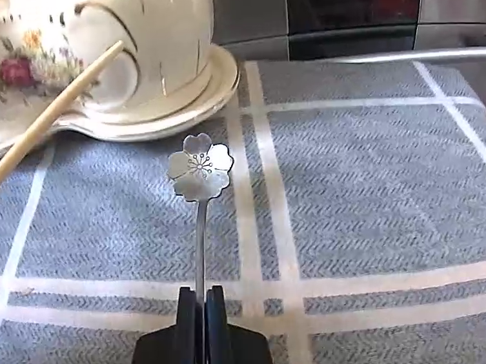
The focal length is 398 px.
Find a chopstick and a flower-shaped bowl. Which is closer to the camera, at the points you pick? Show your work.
Chopstick: pixel (37, 133), depth: about 12.5 cm
Flower-shaped bowl: pixel (201, 166), depth: about 15.1 cm
Depths: 12.5 < 15.1
Answer: chopstick
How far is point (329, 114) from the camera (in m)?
0.21
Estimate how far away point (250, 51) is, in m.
0.46
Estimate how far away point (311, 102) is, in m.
0.22
